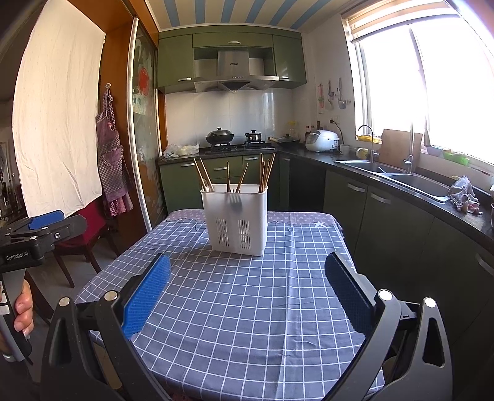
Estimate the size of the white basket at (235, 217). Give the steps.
Physical span ≈ 13.8 cm
Edge pixels: (205, 219), (267, 220)
Apparent span = √((267 - 205)² + (220 - 219)²) = 62 px
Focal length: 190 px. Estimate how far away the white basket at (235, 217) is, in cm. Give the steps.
Distance from the camera = focal length × physical span / apparent span = 190 × 13.8 / 62 = 42.3 cm
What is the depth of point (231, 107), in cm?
217.3
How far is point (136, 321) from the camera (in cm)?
6.5
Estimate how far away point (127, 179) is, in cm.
123.6
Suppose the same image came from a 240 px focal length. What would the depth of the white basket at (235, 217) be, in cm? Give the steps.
Distance from the camera = focal length × physical span / apparent span = 240 × 13.8 / 62 = 53.4 cm
